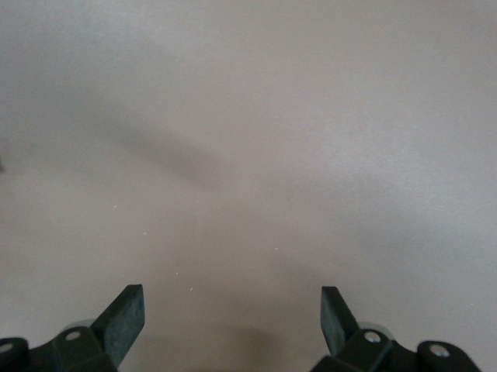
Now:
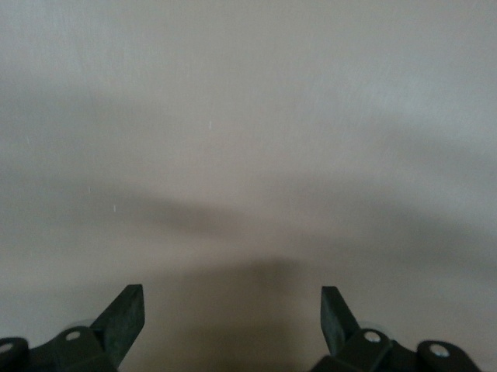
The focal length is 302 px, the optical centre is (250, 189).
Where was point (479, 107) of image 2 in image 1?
[474, 272]
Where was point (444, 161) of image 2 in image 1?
[439, 304]
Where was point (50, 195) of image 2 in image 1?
[148, 272]
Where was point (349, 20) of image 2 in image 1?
[393, 199]
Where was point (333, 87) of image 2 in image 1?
[370, 240]
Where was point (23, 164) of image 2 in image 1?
[136, 248]
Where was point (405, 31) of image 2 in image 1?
[431, 213]
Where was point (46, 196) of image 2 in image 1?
[145, 272]
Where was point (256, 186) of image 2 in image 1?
[296, 294]
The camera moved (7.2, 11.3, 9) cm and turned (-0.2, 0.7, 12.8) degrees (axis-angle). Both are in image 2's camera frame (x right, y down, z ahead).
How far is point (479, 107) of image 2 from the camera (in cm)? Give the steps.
Same point in image 1: (474, 272)
Lens distortion: small
With the camera's turn undone = (474, 272) rotated by (0.2, -0.7, -12.8) degrees = (481, 219)
Shift in y = 219 − 107 = 112 px
Pixels from centre = 219 − 189 = 30 px
Depth = (focal length × move down − pixels from centre × move ahead) ÷ shift = (302 × 11.3 − 30 × 9) ÷ 112 = (3412.6 − 270) ÷ 112 = 3142.6 ÷ 112 = 28.1 cm
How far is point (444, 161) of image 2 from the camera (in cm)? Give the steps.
Same point in image 1: (439, 304)
Lens distortion: small
With the camera's turn undone = (439, 304) rotated by (0.2, -0.7, -12.8) degrees = (454, 258)
Shift in y = 258 − 161 = 97 px
Pixels from centre = 258 − 189 = 69 px
Depth = (focal length × move down − pixels from centre × move ahead) ÷ shift = (302 × 11.3 − 69 × 9) ÷ 97 = (3412.6 − 621) ÷ 97 = 2791.6 ÷ 97 = 28.8 cm
